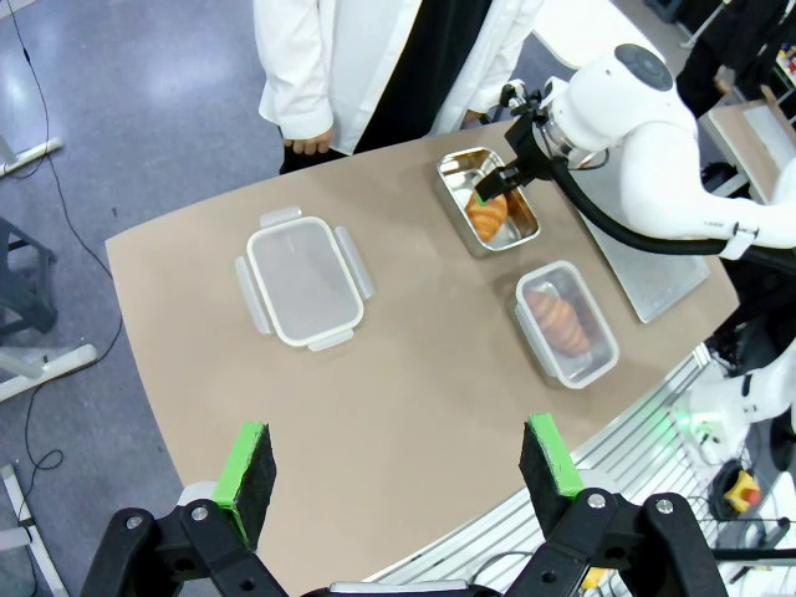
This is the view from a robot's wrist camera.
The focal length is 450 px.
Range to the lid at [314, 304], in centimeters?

Approx. 62.9 cm

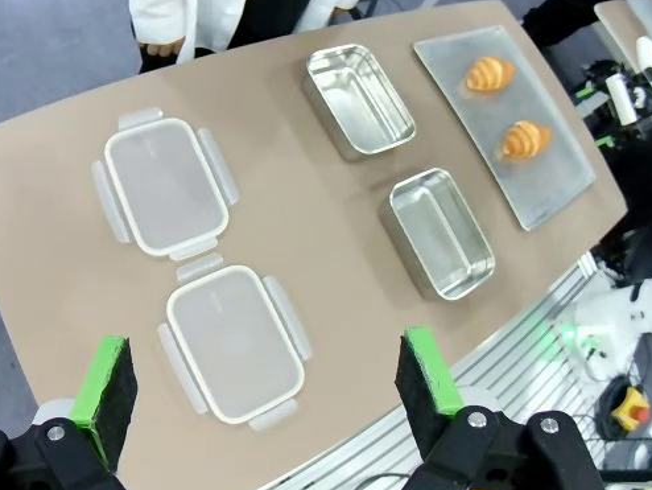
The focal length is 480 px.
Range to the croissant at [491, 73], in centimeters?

Approx. 83.3 cm

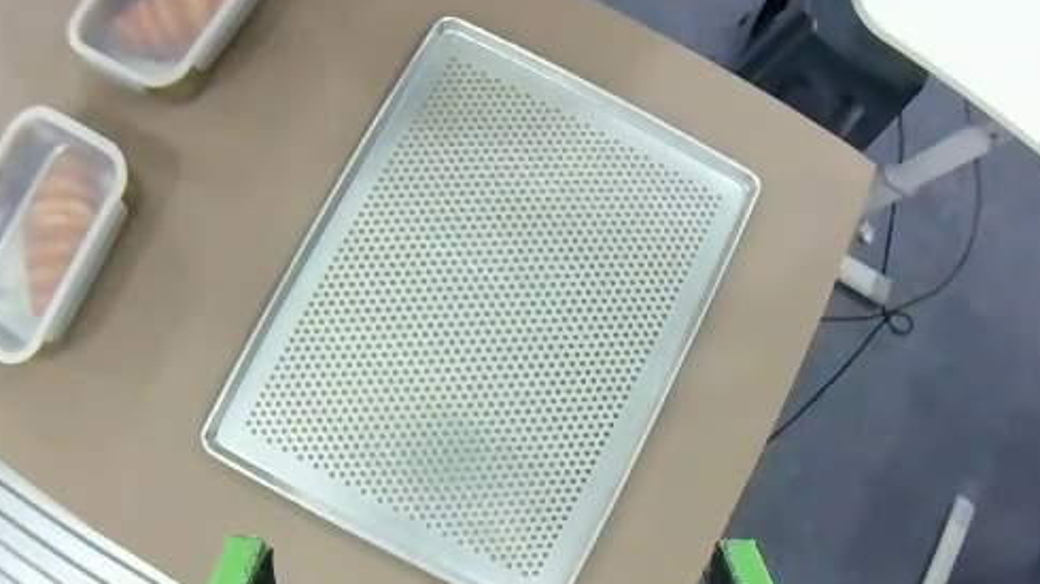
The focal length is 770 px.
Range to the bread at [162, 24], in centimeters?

Approx. 60.2 cm

